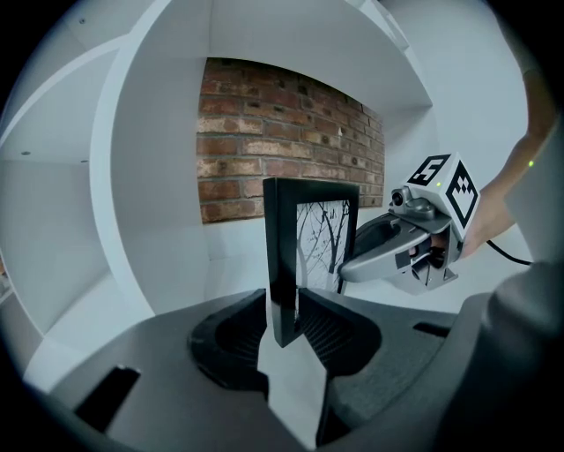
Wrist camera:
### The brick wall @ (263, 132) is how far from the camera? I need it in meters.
0.350

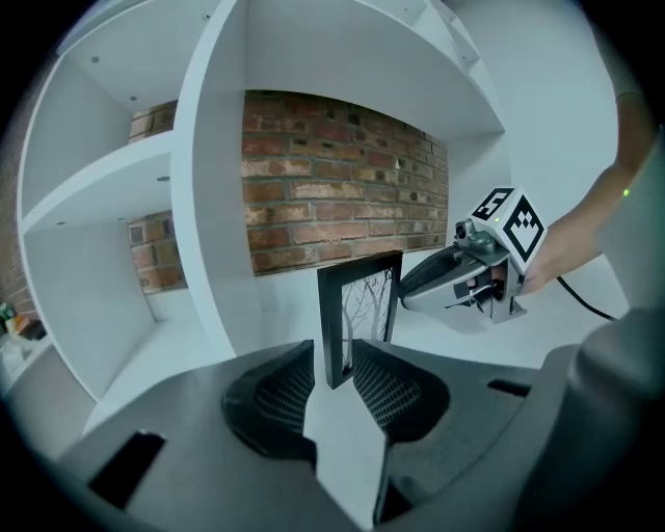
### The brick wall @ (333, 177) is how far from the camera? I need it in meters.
0.421

